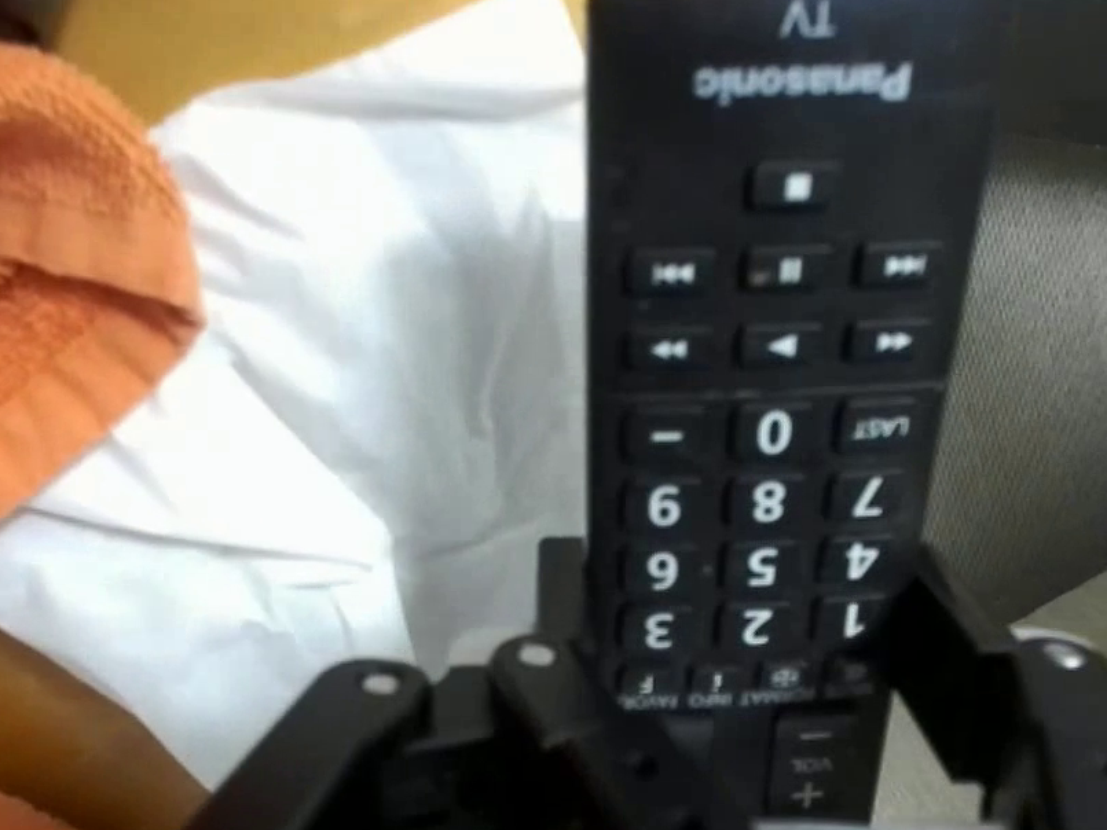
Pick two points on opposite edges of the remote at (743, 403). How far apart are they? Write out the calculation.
Actual size ~ 4.7 cm
Edge pixels: (588, 402), (940, 405)
Size in pixels = sqrt((940 - 588)**2 + (405 - 402)**2) = 352 px
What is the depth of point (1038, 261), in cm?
107.2
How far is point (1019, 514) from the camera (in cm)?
120.0
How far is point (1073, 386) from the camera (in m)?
1.15
